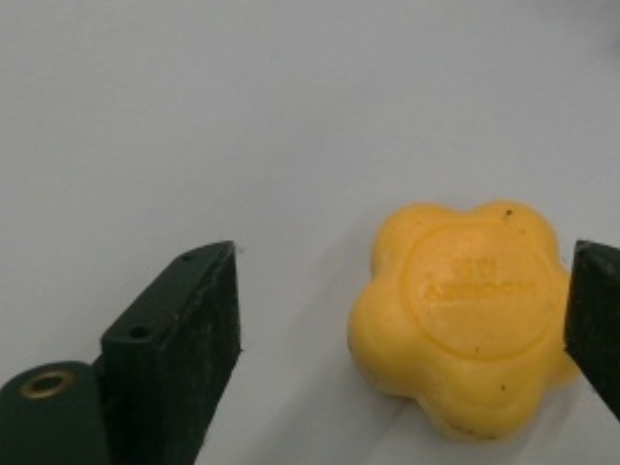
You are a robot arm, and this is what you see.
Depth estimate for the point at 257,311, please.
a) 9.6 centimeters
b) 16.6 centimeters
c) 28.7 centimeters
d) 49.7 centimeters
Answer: b) 16.6 centimeters
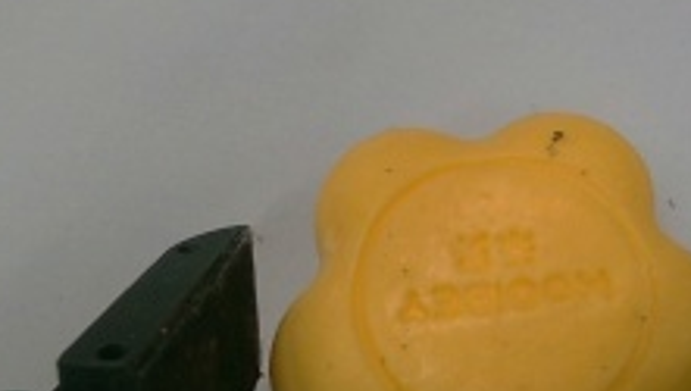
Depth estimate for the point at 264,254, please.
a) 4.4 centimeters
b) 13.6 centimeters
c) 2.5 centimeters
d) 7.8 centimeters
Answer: b) 13.6 centimeters
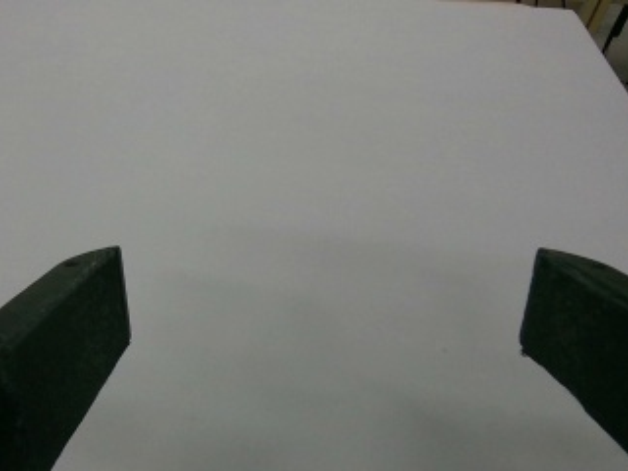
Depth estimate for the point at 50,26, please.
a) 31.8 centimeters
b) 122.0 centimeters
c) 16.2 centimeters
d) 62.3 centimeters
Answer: a) 31.8 centimeters
